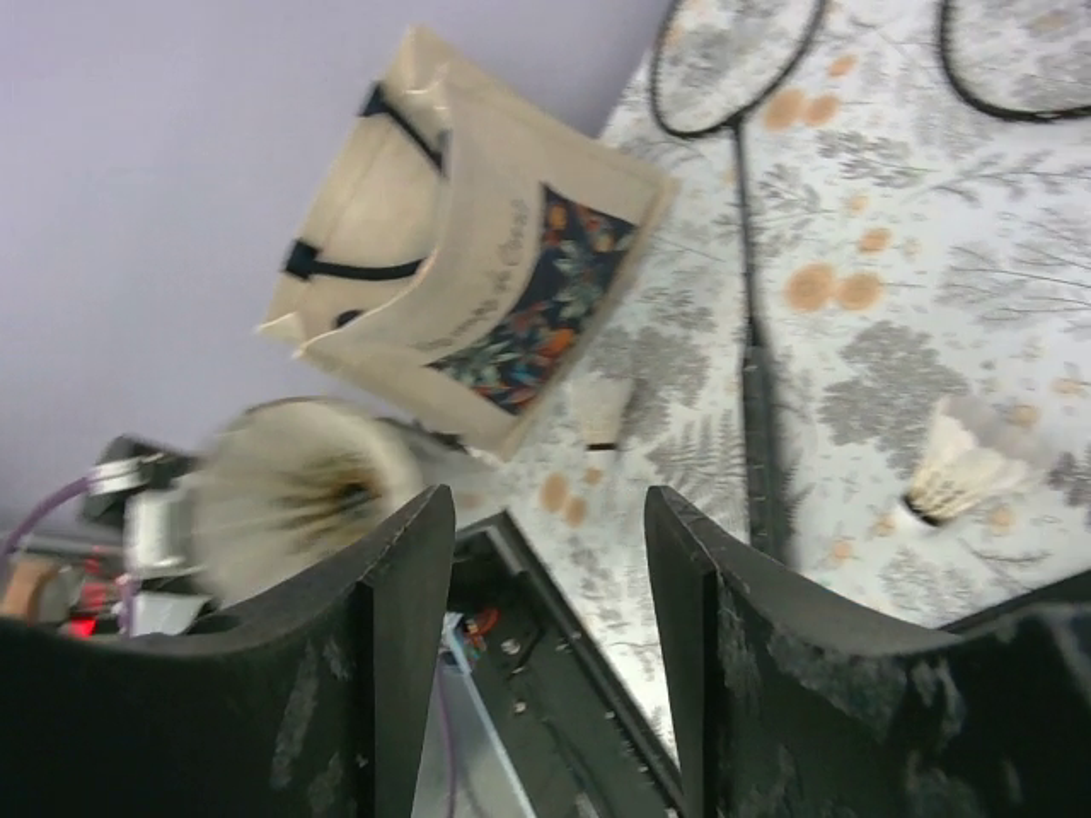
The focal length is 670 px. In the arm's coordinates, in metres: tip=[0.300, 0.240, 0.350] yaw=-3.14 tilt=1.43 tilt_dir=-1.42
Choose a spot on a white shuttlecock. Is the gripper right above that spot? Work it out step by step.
White shuttlecock: at (600, 399)
Going straight down, the gripper lands at: (1014, 655)
Offset right in the image ≈ -0.241 m
Offset up in the image ≈ 0.238 m
Image right, in the arm's axes = (cos(yaw), sin(yaw)) = (cos(-3.14), sin(-3.14)) = (-1.000, -0.002)
Image up, in the arm's axes = (-sin(yaw), cos(yaw)) = (0.002, -1.000)
Move = offset right * image right + offset up * image up = -0.241 * (-1.000, -0.002) + 0.238 * (0.002, -1.000) = (0.241, -0.238) m
Target = tip + move = (0.300, 0.240) + (0.241, -0.238) = (0.541, 0.002) m
Length of the move = sqrt(0.241^2 + (-0.238)^2) = 0.339 m
Lined up (within 0.02 m)? 0.339 >= 0.02, so no
